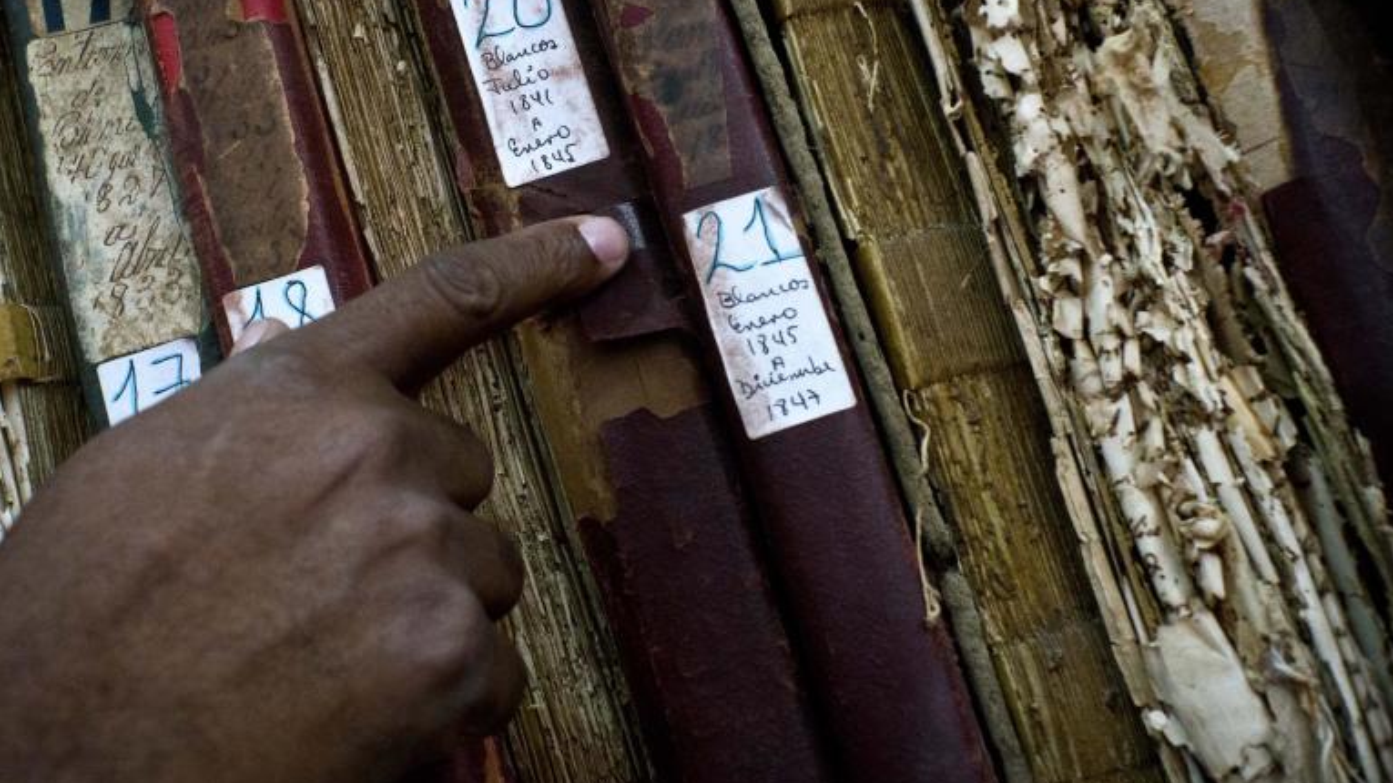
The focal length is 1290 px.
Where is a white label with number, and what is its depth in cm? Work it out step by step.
Position in the image: (767, 314)
Endpoints: (727, 199), (803, 423)
Size in pixels = sqrt((803 - 727)^2 + (423 - 199)^2) = 237 px
Actual size ≈ 5.9 cm
Depth = focal length * actual size / size in pixels = 1290 * 5.9 / 237 = 32.1 cm
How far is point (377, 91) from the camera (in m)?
0.364
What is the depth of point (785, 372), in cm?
32.0
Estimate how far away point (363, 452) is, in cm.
27.0
